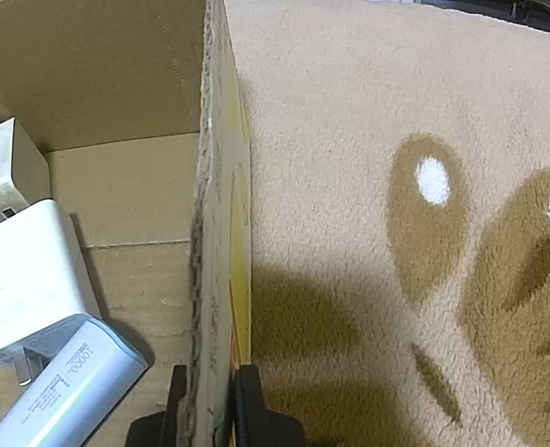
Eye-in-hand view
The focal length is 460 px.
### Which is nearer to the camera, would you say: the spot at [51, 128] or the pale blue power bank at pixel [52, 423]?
pale blue power bank at pixel [52, 423]

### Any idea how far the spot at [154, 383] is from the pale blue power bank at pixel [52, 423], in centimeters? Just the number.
4.6

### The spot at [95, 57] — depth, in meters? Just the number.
0.194

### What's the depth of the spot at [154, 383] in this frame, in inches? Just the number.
6.8

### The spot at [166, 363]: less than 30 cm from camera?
yes

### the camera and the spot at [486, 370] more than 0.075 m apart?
yes

